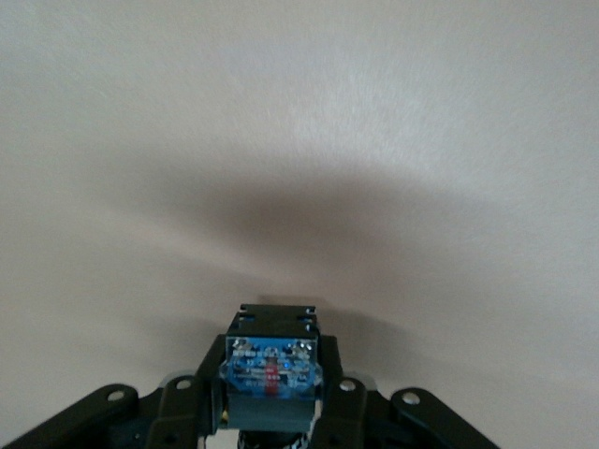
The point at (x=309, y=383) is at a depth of 0.134 m.
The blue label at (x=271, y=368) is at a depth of 0.134 m.
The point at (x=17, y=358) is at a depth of 0.196 m.
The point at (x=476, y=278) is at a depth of 0.161 m.
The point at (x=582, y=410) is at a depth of 0.167 m.
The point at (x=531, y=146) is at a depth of 0.149 m.
